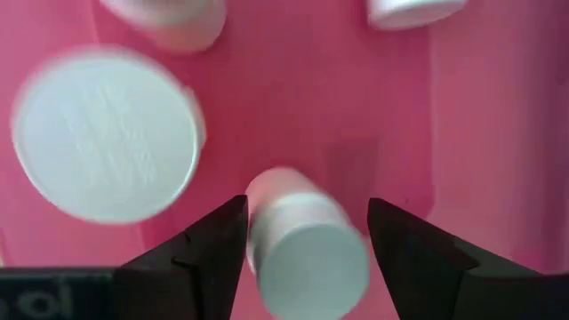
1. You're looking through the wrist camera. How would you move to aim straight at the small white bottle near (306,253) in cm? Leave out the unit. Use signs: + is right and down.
-0.4, 0.1
